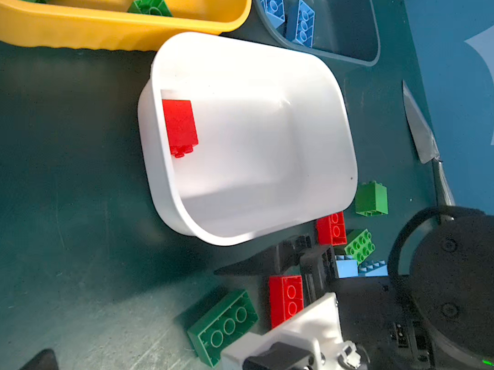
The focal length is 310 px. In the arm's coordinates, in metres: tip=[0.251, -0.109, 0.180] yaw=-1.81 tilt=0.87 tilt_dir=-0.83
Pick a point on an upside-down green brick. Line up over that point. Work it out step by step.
Upside-down green brick: at (222, 325)
Spot straight below the gripper: (84, 299)
Offset right in the picture ≈ 0.117 m
Offset up in the picture ≈ -0.028 m
Picture right, in the arm's axes = (cos(yaw), sin(yaw)) = (cos(-1.81), sin(-1.81)) = (-0.237, -0.972)
Picture up, in the arm's axes = (-sin(yaw), cos(yaw)) = (0.972, -0.237)
Move = offset right × picture right + offset up × picture up = 0.117 × (-0.237, -0.972) + (-0.028) × (0.972, -0.237) = (-0.055, -0.107) m
Target = tip + move = (0.251, -0.109) + (-0.055, -0.107) = (0.196, -0.216) m
Length of the move = √((-0.055)² + (-0.107)²) = 0.120 m
Already lined up (within 0.02 m)? 0.120 ≥ 0.02, so no
